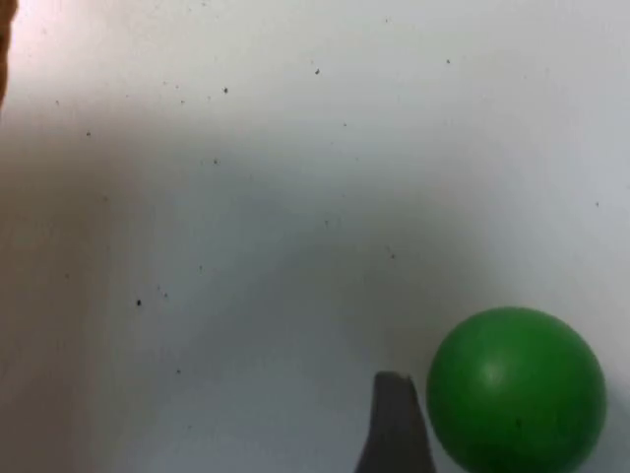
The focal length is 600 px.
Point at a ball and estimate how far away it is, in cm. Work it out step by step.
Pixel: (517, 388)
Edges: (427, 390), (604, 390)
Apparent size = 604 − 427 = 177 px
Actual size ≈ 4.3 cm
Depth = focal length × actual size / apparent size = 600 × 4.3 / 177 = 14.6 cm
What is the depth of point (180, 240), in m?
0.20
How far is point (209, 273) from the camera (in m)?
0.19
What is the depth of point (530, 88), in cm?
19.4
